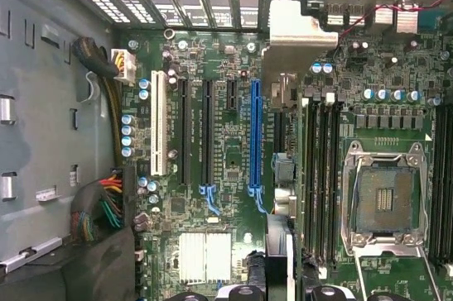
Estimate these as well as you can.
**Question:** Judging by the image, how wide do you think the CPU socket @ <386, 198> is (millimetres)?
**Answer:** 76 millimetres

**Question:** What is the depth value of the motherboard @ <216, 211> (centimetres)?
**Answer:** 27.1 centimetres

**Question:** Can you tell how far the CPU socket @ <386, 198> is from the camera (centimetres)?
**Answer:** 28.9 centimetres

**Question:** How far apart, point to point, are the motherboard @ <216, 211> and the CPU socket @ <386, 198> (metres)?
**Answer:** 0.150 metres

